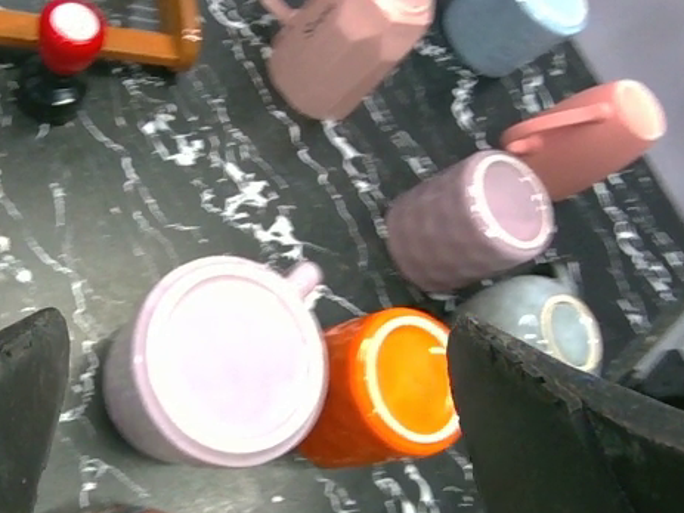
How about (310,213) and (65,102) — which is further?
(310,213)

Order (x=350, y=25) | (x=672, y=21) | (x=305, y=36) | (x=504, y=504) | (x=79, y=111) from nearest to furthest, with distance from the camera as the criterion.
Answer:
(x=504, y=504) < (x=79, y=111) < (x=350, y=25) < (x=305, y=36) < (x=672, y=21)

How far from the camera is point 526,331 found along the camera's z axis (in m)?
0.428

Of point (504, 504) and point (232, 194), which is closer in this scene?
point (504, 504)

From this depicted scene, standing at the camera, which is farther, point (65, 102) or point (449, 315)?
point (449, 315)

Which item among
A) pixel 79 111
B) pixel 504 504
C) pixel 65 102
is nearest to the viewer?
pixel 504 504

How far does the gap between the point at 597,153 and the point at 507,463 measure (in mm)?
503

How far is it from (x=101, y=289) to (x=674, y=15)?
65.5 cm

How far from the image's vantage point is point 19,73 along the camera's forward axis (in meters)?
0.370

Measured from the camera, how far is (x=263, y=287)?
12.75 inches

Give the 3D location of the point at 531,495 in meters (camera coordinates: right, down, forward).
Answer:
(0.030, 0.039, 0.107)

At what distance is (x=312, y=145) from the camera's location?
485 mm

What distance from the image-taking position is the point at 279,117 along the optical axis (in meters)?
0.476

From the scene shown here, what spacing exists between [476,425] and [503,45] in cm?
52.8

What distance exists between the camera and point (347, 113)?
1.647 ft

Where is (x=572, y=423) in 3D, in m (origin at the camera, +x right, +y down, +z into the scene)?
(0.032, 0.023, 0.094)

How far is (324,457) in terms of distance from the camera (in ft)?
1.271

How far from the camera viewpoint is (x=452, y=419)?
1.189ft

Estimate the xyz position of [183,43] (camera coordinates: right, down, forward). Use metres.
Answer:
(-0.103, -0.139, 0.406)

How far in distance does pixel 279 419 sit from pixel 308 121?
259 mm

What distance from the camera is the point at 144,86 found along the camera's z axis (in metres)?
0.418

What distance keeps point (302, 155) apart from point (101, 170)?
0.504 ft

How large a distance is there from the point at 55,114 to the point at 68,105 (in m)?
0.010
